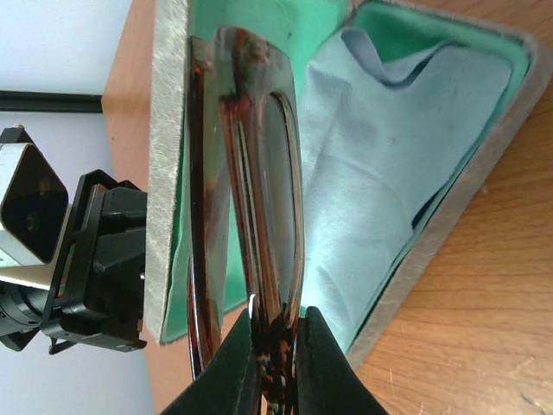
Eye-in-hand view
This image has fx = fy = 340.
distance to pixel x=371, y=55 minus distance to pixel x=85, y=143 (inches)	-21.3
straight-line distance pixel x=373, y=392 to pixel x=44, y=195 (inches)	7.1
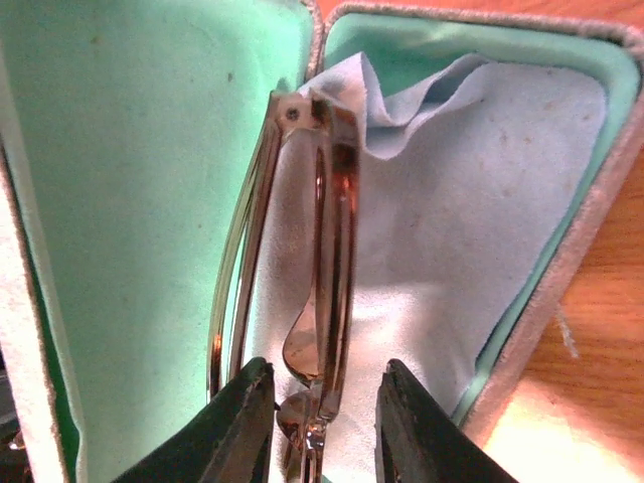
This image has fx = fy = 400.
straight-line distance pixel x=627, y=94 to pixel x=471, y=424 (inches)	3.1
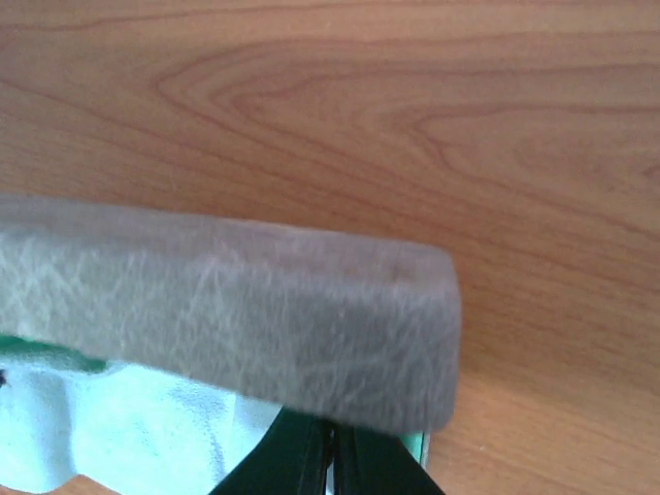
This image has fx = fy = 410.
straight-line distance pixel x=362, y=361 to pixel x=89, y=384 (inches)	3.9
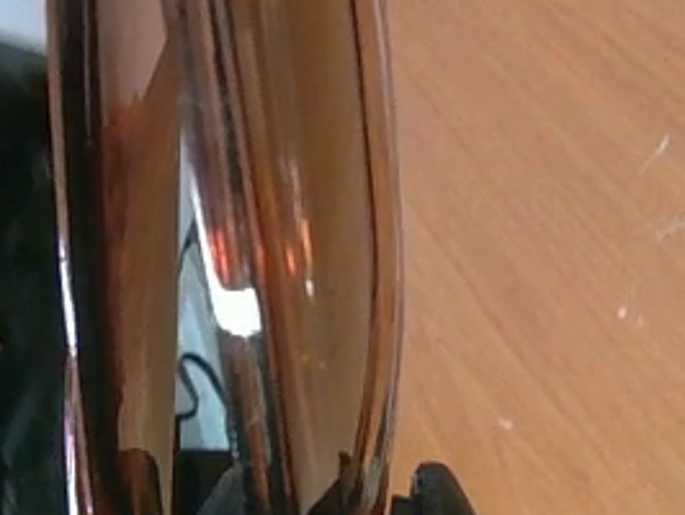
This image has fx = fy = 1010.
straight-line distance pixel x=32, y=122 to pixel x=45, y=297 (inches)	0.9
